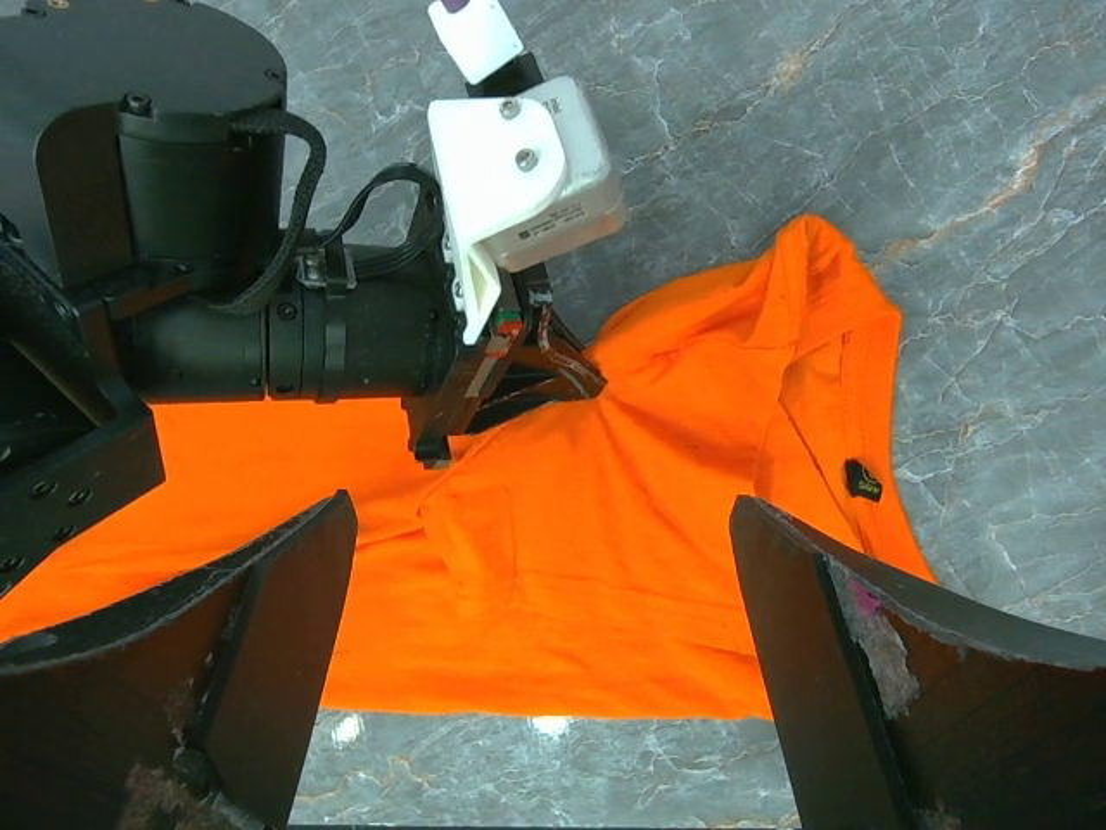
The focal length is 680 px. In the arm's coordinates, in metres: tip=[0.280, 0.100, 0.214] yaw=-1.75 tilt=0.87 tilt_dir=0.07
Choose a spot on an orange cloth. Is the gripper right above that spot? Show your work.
Orange cloth: pixel (550, 574)
Going straight down, the gripper lands at: (651, 446)
Gap right in the picture ≈ -0.053 m
Gap up in the picture ≈ -0.068 m
Picture right, in the arm's axes = (cos(yaw), sin(yaw)) = (cos(-1.75), sin(-1.75)) = (-0.178, -0.984)
Picture up, in the arm's axes = (-sin(yaw), cos(yaw)) = (0.984, -0.178)
Move = gap right × picture right + gap up × picture up = -0.053 × (-0.178, -0.984) + (-0.068) × (0.984, -0.178) = (-0.057, 0.064) m
Target = tip + move = (0.280, 0.100) + (-0.057, 0.064) = (0.223, 0.164) m
Length of the move = √((-0.057)² + 0.064²) = 0.086 m
Lined up (within 0.02 m)? 0.086 ≥ 0.02, so no
